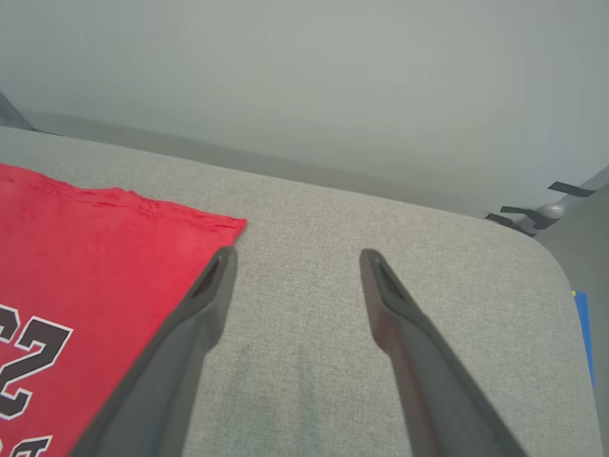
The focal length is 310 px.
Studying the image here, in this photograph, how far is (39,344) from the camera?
254mm

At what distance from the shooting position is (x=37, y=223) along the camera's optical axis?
31.3 centimetres

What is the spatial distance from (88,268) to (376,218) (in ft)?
1.033

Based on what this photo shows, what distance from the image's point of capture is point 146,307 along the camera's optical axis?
0.923 feet

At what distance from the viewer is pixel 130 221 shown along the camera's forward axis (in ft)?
1.079

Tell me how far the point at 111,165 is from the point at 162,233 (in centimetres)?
13.4

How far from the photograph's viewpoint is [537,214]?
56.5 centimetres

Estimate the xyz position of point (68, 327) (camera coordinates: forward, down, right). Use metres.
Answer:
(0.264, 0.089, -0.212)

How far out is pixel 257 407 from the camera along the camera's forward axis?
0.254 meters

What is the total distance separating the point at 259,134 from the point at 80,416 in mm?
457

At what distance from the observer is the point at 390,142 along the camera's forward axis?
499 mm

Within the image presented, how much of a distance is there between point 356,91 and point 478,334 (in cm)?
33.4

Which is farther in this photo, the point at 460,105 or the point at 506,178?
the point at 506,178

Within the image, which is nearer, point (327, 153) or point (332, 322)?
point (332, 322)

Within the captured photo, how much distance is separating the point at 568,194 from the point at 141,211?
0.631m

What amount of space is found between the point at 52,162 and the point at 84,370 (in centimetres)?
26.7

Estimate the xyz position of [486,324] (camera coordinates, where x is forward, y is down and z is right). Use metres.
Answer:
(0.321, 0.096, 0.183)

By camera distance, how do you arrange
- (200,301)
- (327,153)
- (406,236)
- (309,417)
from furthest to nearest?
(327,153), (406,236), (309,417), (200,301)

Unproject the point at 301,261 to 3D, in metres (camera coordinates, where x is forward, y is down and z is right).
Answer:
(0.329, 0.035, -0.003)

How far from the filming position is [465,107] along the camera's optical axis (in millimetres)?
421

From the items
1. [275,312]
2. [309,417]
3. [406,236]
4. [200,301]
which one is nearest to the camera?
[200,301]

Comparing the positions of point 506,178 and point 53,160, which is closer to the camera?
point 53,160

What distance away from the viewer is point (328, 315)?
11.88 inches
